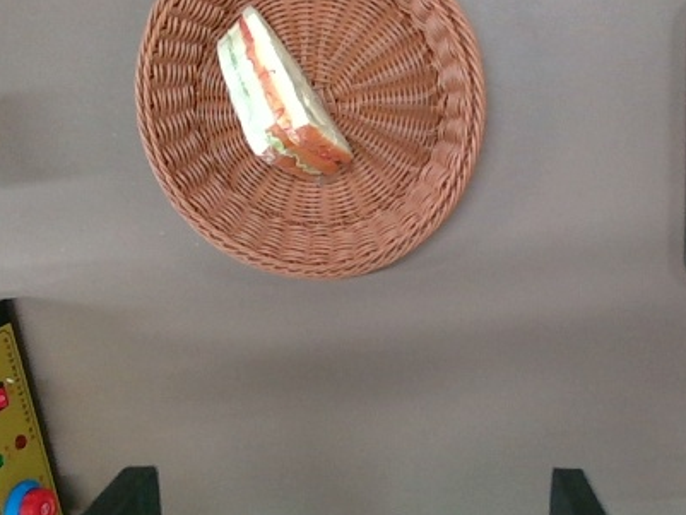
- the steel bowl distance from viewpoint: not in view
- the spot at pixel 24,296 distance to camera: 703 millimetres
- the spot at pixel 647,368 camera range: 613 millimetres
